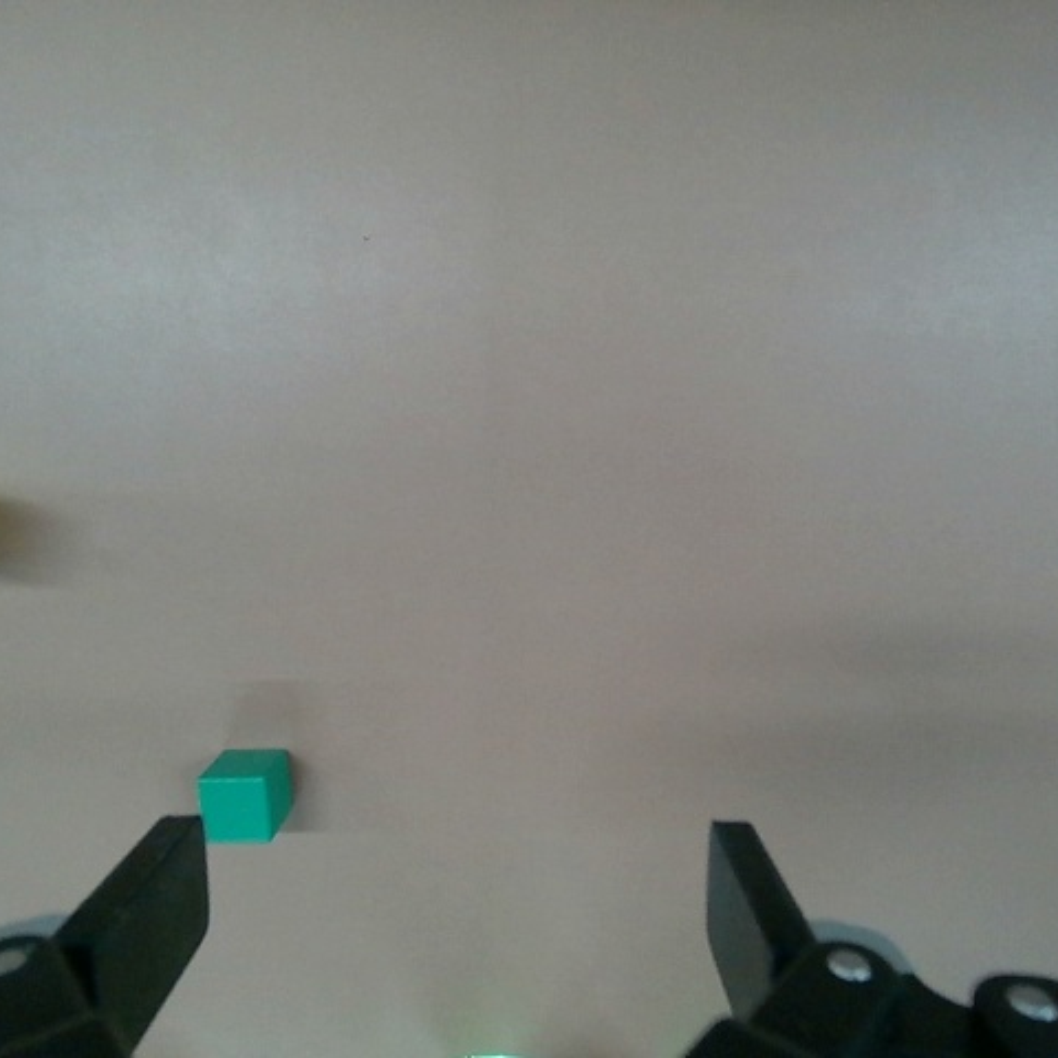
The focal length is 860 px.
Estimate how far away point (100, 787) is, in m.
0.64
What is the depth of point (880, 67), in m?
0.55
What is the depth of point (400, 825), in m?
0.64
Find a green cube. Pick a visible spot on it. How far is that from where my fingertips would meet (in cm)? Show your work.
Where the fingertips would meet: at (467, 843), depth ≈ 16.4 cm
Green cube: at (245, 787), depth ≈ 58.5 cm
Ahead = object depth - fingertip depth = 58.5 - 16.4 = 42.1 cm
Right of the fingertips ≈ -18.0 cm
Down from the fingertips ≈ 11.6 cm
Straight-line distance = √(ahead² + right² + down²) = √(42.1² + (-18.0)² + 11.6²) = 47.2 cm
